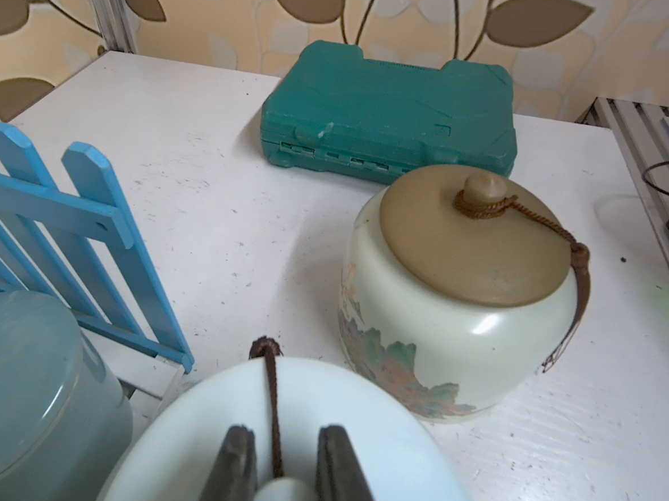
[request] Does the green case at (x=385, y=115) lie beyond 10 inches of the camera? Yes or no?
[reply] Yes.
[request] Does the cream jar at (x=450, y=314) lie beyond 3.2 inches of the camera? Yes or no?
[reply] Yes.
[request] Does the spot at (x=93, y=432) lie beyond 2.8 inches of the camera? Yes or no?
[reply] Yes.
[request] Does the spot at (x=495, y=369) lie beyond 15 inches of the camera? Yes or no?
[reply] No.
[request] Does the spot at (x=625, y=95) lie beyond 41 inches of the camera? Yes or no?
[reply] No.
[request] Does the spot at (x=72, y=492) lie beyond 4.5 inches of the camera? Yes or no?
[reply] Yes.
